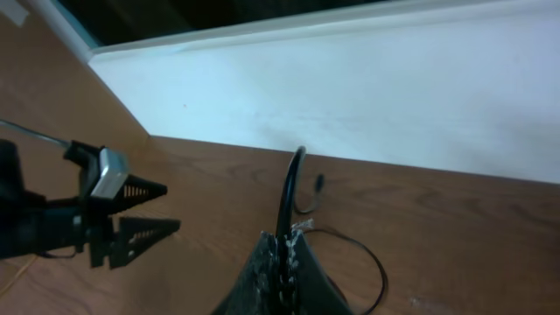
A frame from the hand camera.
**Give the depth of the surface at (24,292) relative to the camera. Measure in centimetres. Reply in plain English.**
The estimated depth of the surface at (24,292) from the camera is 85.5 cm.

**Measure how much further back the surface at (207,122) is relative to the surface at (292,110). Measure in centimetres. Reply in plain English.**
Subtracting the depth of the surface at (292,110) from that of the surface at (207,122) gives 21.3 cm.

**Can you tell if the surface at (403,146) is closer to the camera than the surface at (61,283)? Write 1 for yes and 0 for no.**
1

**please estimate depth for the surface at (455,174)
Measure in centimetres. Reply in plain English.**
The scene depth at the surface at (455,174) is 63.7 cm.

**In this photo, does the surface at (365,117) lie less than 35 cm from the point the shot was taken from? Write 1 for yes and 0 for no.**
0

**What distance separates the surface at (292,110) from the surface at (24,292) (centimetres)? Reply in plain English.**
Taking depth into account, the surface at (292,110) and the surface at (24,292) are 97.4 cm apart.

